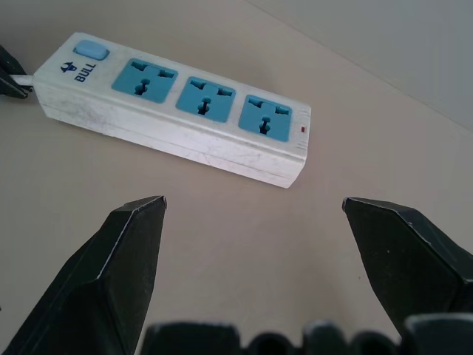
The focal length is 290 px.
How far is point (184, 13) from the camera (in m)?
0.313
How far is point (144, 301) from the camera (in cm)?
7.8
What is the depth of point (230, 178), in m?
0.224
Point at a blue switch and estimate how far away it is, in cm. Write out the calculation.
Location: (92, 49)
Opposite edges: (77, 44), (107, 54)
Span in the image = sqrt((107 - 77)**2 + (54 - 44)**2) = 32 px
Actual span ~ 2.0 cm
Depth = focal length * actual span / span in the image = 290 * 2.0 / 32 = 18.1 cm
